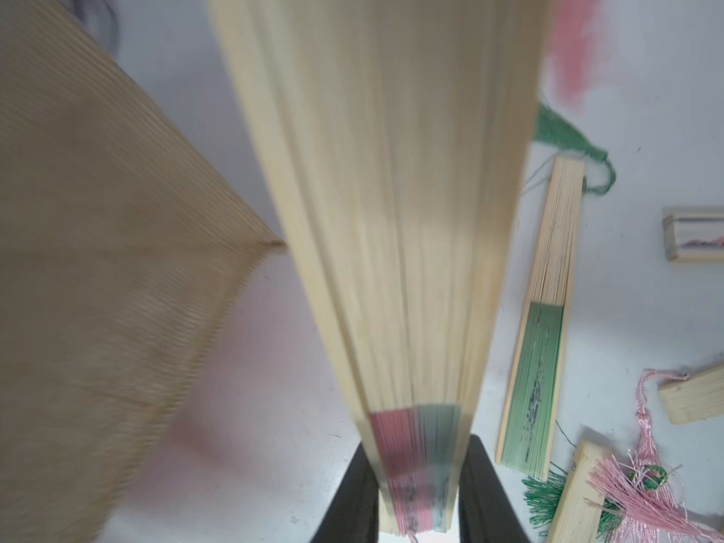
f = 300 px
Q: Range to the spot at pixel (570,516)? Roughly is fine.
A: Approximately 18 cm
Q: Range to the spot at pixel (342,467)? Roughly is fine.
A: Approximately 22 cm
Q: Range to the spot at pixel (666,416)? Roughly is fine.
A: Approximately 18 cm
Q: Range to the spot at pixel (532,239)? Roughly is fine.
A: Approximately 22 cm
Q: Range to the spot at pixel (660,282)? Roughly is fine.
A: Approximately 20 cm
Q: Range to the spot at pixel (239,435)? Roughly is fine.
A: Approximately 25 cm
